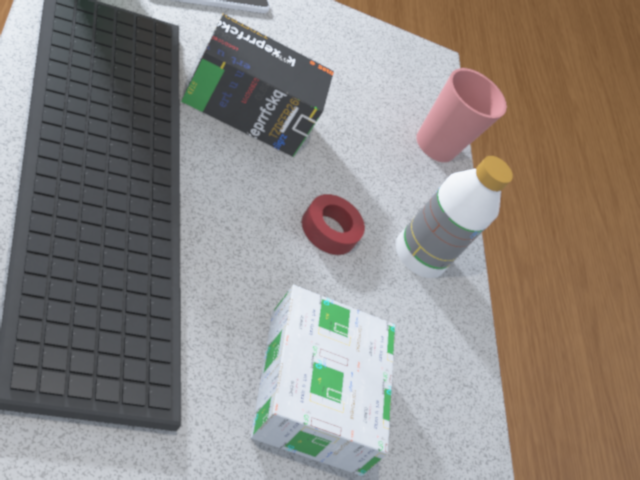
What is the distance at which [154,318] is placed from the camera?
70.9cm

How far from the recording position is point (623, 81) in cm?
280.9

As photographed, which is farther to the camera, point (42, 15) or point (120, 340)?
point (42, 15)

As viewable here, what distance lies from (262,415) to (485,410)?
0.231 metres

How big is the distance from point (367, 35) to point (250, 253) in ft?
1.293

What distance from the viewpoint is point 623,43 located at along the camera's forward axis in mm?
2963

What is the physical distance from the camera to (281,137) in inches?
35.14

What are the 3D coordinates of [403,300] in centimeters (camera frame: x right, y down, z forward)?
(7.7, 5.6, 86.1)

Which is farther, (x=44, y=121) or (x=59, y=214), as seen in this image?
(x=44, y=121)

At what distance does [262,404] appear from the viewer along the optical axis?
2.314 feet

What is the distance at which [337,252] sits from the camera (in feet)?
2.797

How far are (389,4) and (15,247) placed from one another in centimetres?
192.6

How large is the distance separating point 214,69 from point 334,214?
0.173 metres

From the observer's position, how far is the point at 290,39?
1.020m

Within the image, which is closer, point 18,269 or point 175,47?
point 18,269

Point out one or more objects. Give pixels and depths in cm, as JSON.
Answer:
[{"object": "bottle", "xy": [453, 218], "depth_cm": 83.4}]

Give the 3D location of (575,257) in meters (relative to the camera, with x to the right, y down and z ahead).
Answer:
(0.594, 0.041, 2.178)

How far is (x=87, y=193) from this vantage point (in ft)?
2.449
